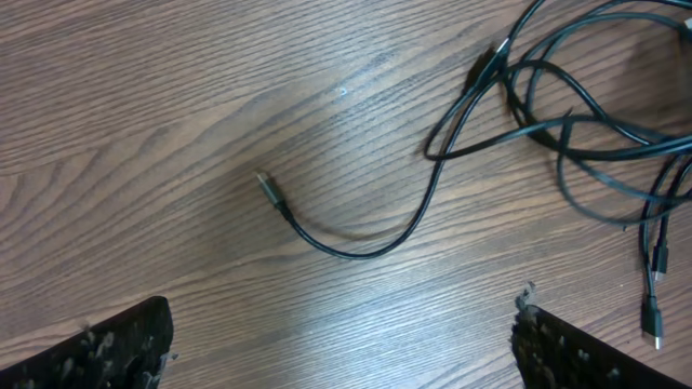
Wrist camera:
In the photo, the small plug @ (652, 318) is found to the right of the gripper.
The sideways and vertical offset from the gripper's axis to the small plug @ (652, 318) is 28.8 centimetres right and 17.6 centimetres down.
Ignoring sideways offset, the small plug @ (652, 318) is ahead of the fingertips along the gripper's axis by 17.3 centimetres.
